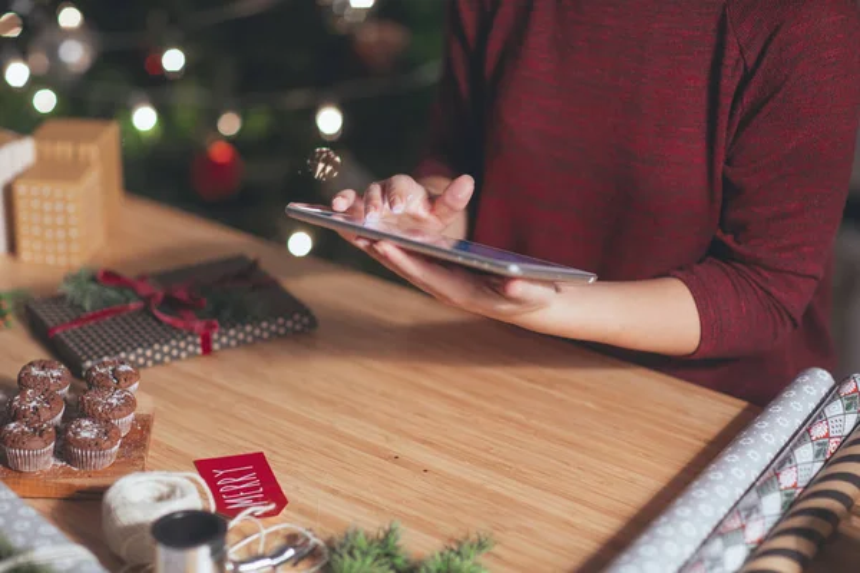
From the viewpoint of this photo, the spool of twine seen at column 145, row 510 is 0.99 m away.
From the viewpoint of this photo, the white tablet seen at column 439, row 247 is 1.04 m away.
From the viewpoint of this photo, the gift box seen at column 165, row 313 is 1.27 m away.
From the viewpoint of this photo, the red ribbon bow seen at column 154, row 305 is 1.27 m away.
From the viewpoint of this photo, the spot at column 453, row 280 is 1.14 m away.
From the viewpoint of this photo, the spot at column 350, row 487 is 1.07 m away.
